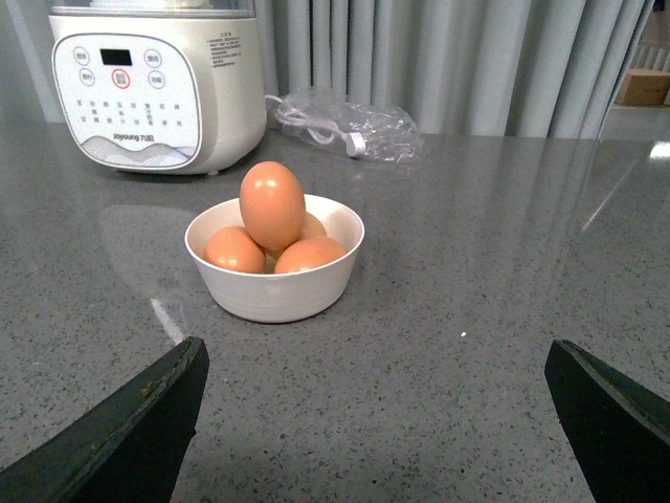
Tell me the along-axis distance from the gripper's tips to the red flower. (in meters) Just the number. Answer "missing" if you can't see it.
missing

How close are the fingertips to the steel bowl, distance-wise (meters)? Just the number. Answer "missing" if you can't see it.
missing

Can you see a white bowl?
Yes.

